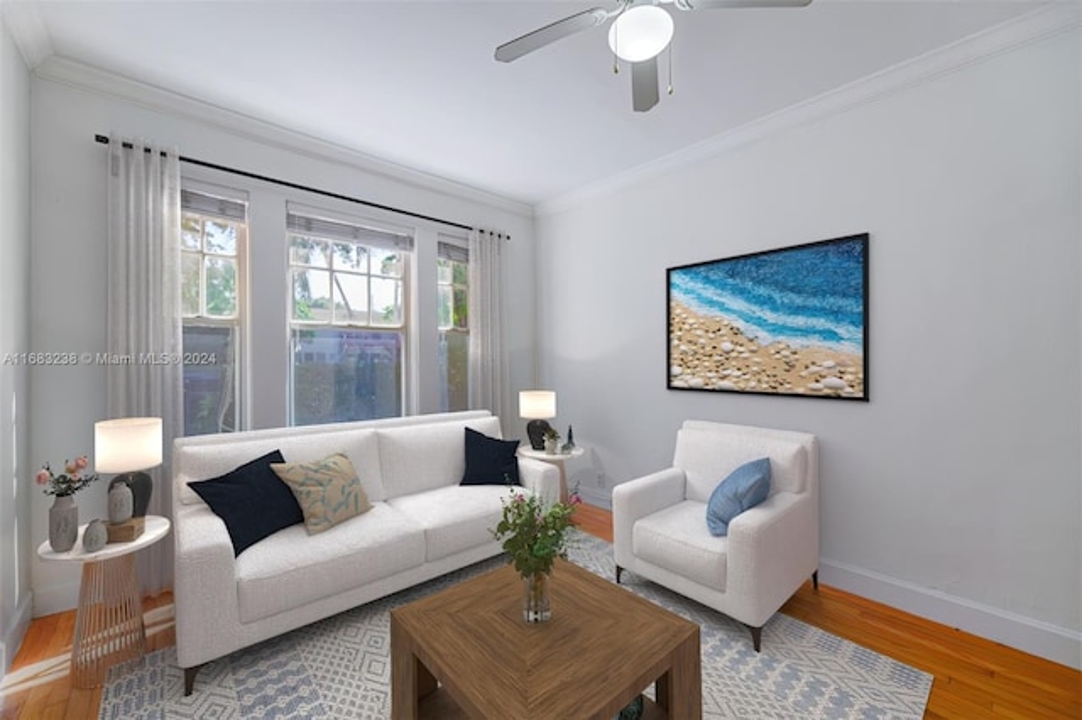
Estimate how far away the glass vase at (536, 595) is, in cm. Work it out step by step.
Opposite edges: (536, 574), (536, 623)
Actual size ≈ 17.4 cm
Size in pixels = 623 − 574 = 49 px
Focal length ≈ 450 px
Depth = focal length × actual size / size in pixels = 450 × 17.4 / 49 = 159.8 cm
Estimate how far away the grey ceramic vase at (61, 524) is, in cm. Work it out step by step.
Opposite edges: (63, 495), (63, 553)
Actual size ≈ 24.6 cm
Size in pixels = 553 − 495 = 58 px
Depth = focal length × actual size / size in pixels = 450 × 24.6 / 58 = 190.9 cm
